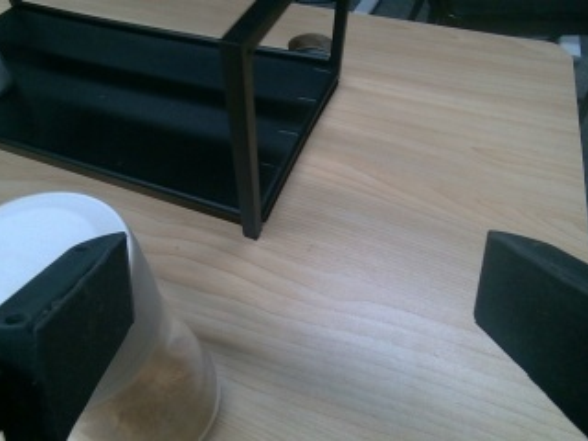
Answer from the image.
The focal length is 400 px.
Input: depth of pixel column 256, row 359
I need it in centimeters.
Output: About 21.6cm.
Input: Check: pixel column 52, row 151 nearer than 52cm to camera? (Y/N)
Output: Y.
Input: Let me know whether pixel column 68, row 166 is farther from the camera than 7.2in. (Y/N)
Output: Y.
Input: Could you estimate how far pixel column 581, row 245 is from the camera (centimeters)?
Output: The camera is 27.1cm from pixel column 581, row 245.
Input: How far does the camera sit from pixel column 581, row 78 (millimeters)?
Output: Roughly 1456mm.
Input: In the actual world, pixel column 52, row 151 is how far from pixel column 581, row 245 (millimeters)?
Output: Straight line: 380mm.
